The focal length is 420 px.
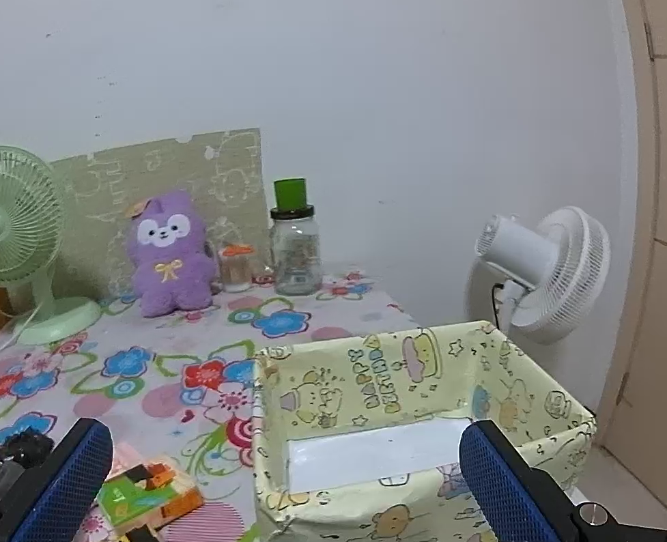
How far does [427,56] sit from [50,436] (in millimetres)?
905

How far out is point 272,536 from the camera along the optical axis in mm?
171

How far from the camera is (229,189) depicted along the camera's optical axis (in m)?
0.761

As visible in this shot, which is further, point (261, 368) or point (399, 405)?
point (399, 405)

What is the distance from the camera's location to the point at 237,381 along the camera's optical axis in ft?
1.478

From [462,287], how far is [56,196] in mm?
839

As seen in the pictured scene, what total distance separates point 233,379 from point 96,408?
16.1cm

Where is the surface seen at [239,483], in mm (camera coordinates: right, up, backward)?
(-72, -169, -299)

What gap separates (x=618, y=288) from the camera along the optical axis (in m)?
1.076

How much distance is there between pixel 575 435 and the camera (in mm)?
197

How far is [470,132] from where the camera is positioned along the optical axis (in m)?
0.853

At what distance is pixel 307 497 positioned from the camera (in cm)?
17.1

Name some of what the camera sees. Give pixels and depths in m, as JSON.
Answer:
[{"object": "yellow paper-covered box", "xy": [418, 444], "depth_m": 0.325}, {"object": "purple plush toy", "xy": [169, 263], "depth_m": 0.639}, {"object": "white fan", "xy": [541, 273], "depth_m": 0.761}]

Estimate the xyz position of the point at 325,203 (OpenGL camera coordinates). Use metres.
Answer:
(-0.013, 0.131, -0.817)

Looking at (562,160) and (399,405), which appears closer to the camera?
(399,405)

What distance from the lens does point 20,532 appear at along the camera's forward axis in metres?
0.051

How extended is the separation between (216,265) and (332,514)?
60.0cm

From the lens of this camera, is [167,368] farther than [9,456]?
Yes
